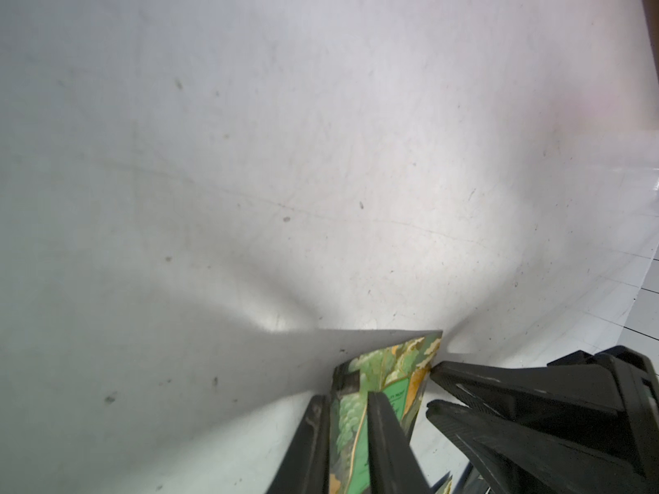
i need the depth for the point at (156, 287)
That's 6.8 centimetres.
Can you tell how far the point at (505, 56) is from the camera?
The camera is 11.0 centimetres from the point at (505, 56).
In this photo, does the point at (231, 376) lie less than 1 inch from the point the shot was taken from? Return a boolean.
False
